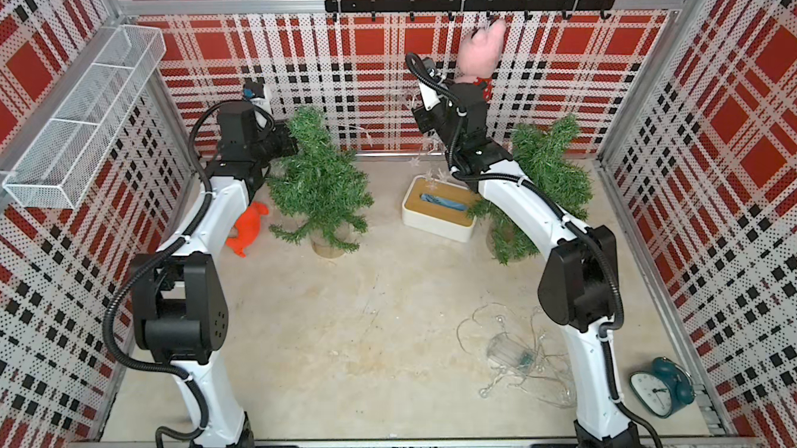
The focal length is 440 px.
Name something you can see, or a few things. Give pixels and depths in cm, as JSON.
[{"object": "teal alarm clock", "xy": [663, 388], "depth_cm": 77.0}]
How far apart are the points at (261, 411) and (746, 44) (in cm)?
113.0
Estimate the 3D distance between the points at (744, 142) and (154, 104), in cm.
127.3
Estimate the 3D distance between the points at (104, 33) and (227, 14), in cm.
24.4
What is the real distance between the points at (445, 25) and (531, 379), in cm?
77.0
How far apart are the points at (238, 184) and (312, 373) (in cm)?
42.3
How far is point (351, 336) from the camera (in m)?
0.91
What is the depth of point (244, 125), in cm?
71.8
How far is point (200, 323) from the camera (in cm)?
51.7
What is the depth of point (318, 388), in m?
0.84
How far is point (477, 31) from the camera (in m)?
0.91
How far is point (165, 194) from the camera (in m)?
1.15
